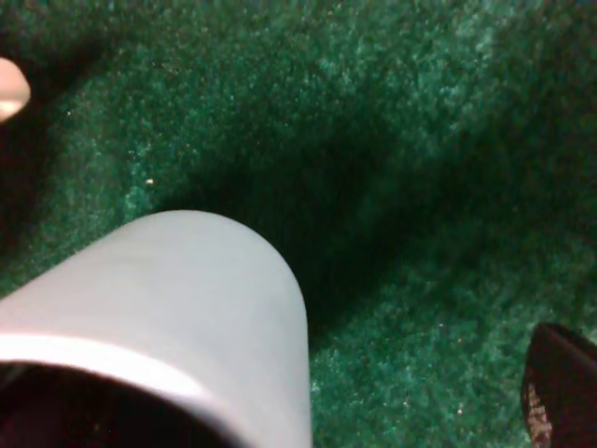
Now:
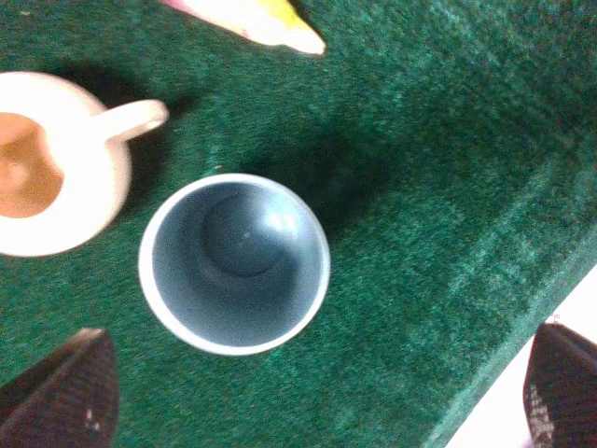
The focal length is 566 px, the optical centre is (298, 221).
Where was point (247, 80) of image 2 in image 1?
[201, 14]
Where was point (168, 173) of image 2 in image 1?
[56, 195]
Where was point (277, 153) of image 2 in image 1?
[261, 154]
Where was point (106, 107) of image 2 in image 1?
out of view
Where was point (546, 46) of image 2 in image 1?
out of view
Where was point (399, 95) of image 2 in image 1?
[490, 42]
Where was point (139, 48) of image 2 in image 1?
out of view
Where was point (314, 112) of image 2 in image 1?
[330, 76]
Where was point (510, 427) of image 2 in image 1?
out of view
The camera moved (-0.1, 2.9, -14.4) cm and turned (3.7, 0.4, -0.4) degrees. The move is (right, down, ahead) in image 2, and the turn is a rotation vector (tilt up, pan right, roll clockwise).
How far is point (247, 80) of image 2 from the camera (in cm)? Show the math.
Match in image 1: (201, 14)
Lens distortion: small
Corrected for the turn = (201, 14) rotated by (-3.7, -0.4, 0.4) degrees = (200, 54)
Shift in x = 200 - 247 = -47 px
Pixels from centre = 200 - 298 = -98 px
Depth = (focal length × move right - pixels from centre × move ahead) / shift = (566 × (-0.1) - (-98) × (-14.4)) / (-47) = (-56.6 - 1411.2) / (-47) = -1467.8 / (-47) = 31.2 cm
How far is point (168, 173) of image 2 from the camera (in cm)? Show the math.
Match in image 1: (56, 195)
Lens distortion: small
Corrected for the turn = (56, 195) rotated by (-3.7, -0.4, 0.4) degrees = (52, 230)
Shift in x = 52 - 168 = -116 px
Pixels from centre = 52 - 298 = -246 px
Depth = (focal length × move right - pixels from centre × move ahead) / shift = (566 × (-0.1) - (-246) × (-14.4)) / (-116) = (-56.6 - 3542.4) / (-116) = -3599 / (-116) = 31.0 cm
